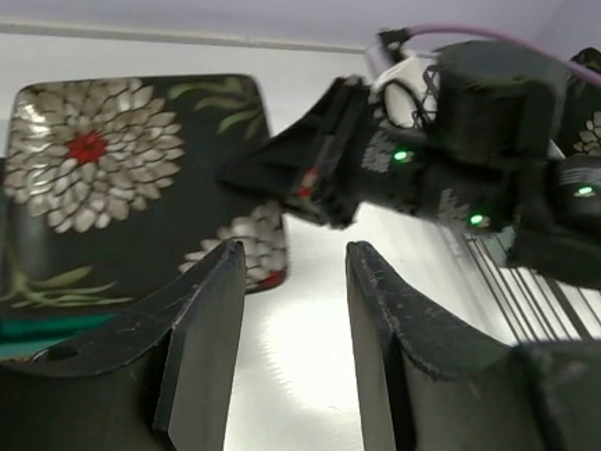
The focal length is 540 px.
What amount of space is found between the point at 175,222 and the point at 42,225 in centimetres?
8.6

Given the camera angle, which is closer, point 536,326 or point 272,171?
point 272,171

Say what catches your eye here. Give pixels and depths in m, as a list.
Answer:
- flower plate [131, 183]: 0.386 m

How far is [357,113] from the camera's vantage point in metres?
0.36

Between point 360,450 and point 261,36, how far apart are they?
21.68 inches

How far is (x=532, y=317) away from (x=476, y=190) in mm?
337

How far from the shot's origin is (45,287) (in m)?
0.35

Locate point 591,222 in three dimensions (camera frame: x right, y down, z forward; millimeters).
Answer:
(162, -2, 296)

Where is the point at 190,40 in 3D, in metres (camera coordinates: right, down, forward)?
(-0.142, -0.239, 0.692)

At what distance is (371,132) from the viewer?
36.4cm

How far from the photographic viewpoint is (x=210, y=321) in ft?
0.34

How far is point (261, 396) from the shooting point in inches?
17.54

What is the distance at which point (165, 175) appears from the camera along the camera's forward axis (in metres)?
0.39

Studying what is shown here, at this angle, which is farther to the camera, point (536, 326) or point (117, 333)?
point (536, 326)

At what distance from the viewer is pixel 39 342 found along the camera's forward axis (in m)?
0.39

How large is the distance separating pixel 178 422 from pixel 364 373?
0.128 feet

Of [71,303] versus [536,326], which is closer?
[71,303]

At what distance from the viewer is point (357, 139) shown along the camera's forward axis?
1.190 ft
